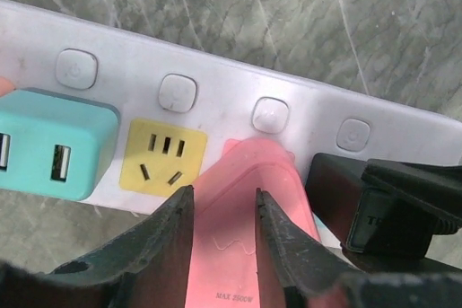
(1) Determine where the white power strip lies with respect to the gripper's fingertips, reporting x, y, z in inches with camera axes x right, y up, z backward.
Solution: [-2.6, 2.2, -0.2]
